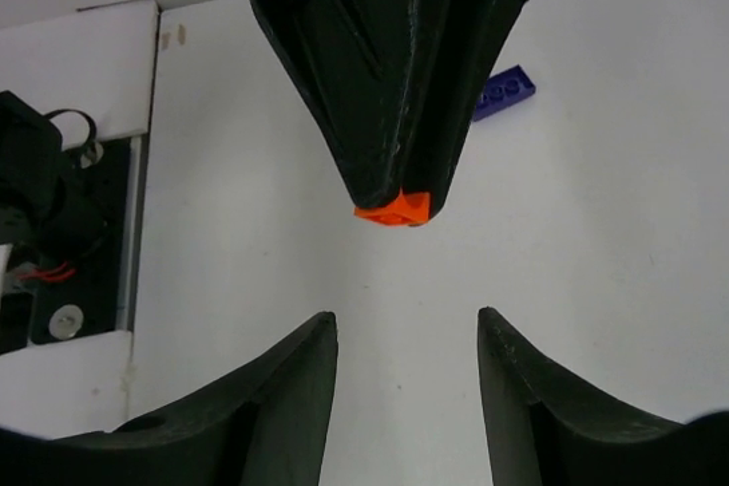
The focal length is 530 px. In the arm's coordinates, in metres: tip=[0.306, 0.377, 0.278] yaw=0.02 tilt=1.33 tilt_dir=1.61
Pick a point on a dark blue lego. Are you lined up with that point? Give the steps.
Dark blue lego: pixel (504, 91)
Spot straight below the gripper: (453, 436)
Gap right in the image ≈ 0.057 m
Gap up in the image ≈ 0.292 m
Image right, in the arm's axes = (cos(yaw), sin(yaw)) = (cos(0.02), sin(0.02)) = (1.000, 0.020)
Image up, in the arm's axes = (-sin(yaw), cos(yaw)) = (-0.020, 1.000)
Move = gap right · image right + gap up · image up = 0.057 · (1.000, 0.020) + 0.292 · (-0.020, 1.000) = (0.051, 0.293) m
Goal = tip + move = (0.306, 0.377) + (0.051, 0.293) = (0.357, 0.670) m
Length of the move = √(0.051² + 0.293²) = 0.297 m
Lined up (within 0.02 m)? 0.297 ≥ 0.02, so no
